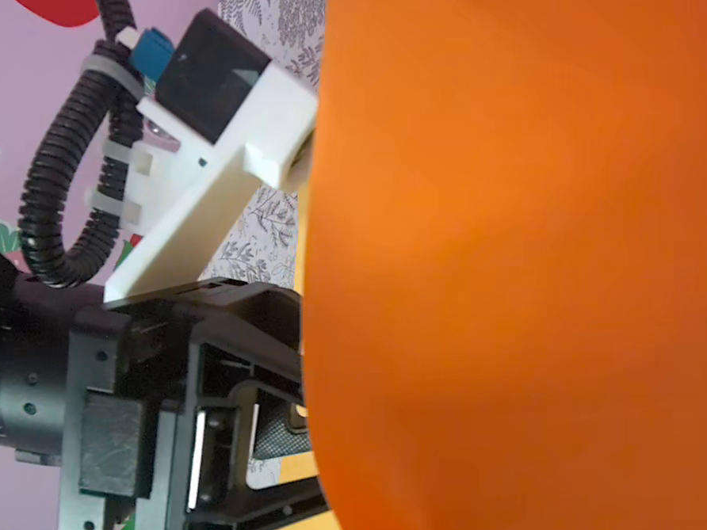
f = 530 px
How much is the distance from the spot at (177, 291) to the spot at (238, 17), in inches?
19.6

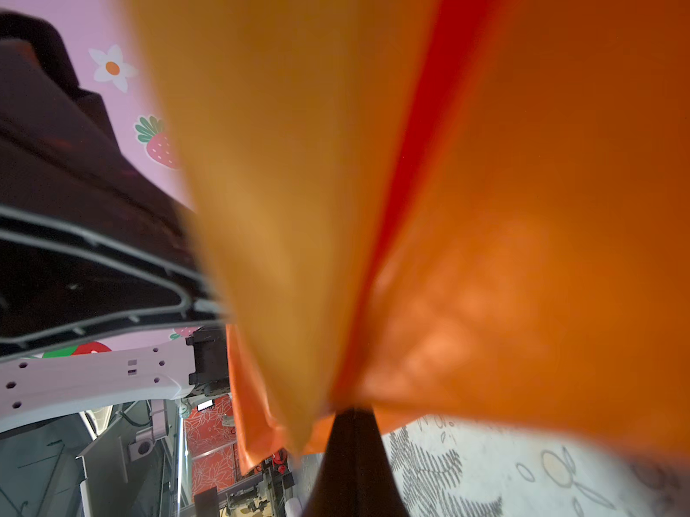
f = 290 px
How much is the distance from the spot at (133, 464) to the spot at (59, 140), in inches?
36.8

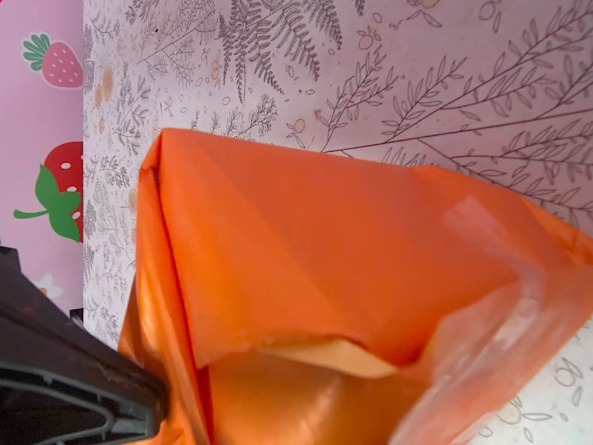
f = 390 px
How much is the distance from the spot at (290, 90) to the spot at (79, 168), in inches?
20.9

